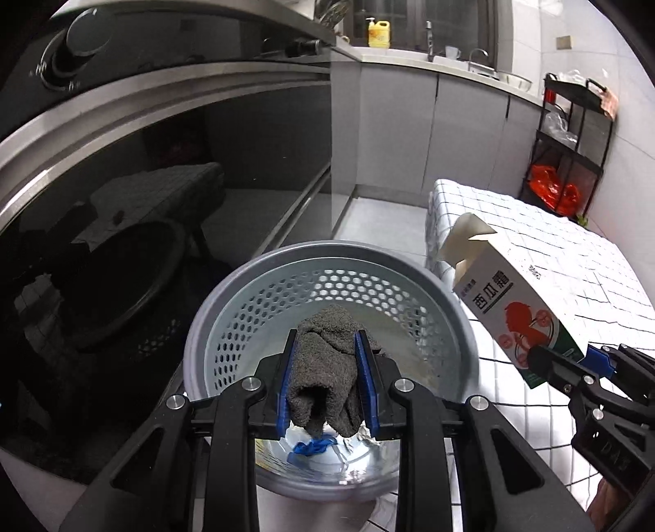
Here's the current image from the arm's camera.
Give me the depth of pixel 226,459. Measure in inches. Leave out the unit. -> 1.8
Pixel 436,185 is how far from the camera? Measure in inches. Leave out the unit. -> 20.1
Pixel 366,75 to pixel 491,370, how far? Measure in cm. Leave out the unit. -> 120.9
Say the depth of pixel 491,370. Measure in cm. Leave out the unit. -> 19.5
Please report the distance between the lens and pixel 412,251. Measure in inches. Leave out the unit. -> 40.0
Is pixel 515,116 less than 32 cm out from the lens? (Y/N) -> N
